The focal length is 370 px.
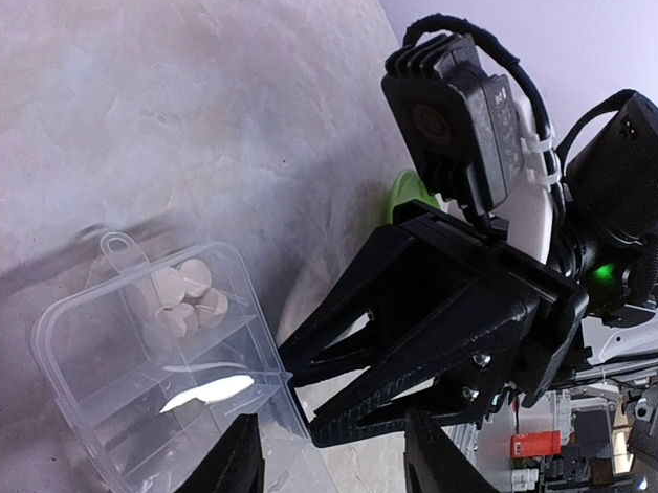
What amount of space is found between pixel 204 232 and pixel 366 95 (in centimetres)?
21.9

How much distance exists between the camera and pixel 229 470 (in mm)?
66

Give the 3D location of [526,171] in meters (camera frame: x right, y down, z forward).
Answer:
(0.069, -0.026, 0.114)

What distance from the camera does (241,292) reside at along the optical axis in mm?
135

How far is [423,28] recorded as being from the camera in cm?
12.7

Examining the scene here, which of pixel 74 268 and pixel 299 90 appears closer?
pixel 74 268

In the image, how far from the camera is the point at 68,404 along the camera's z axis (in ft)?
0.237

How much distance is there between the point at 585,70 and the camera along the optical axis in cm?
42.2

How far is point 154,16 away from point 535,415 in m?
0.939

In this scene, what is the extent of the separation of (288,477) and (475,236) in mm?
127

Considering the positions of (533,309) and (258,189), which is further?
(258,189)

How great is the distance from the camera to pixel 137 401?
90 millimetres

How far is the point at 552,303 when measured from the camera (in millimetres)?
116

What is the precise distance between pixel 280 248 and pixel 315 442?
0.082 m

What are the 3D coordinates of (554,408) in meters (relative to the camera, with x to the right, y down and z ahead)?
(0.516, 0.371, 0.682)

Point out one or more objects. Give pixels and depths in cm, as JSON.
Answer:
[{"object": "box", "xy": [170, 372], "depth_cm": 10.2}]

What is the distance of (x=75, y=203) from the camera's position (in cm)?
8.6

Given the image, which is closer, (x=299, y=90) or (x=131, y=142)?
(x=131, y=142)
